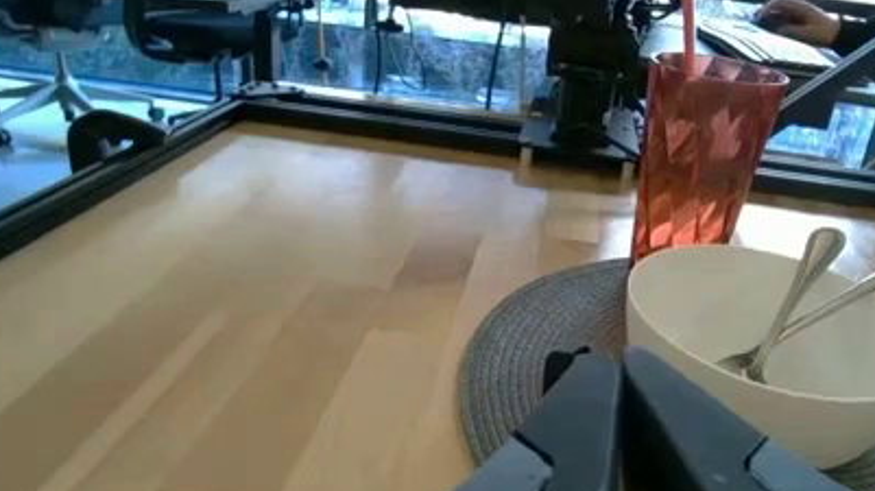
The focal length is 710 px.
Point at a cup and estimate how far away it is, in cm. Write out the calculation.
Pixel: (705, 149)
Edges: (643, 153), (758, 164)
Size in pixels = sqrt((758 - 643)^2 + (164 - 153)^2) = 116 px
Actual size: about 7.8 cm
Distance = focal length * actual size / size in pixels = 710 * 7.8 / 116 = 47.7 cm
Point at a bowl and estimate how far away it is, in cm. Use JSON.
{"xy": [786, 352], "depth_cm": 42.3}
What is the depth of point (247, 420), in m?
0.339
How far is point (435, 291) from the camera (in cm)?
47.5
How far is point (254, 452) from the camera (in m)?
0.320
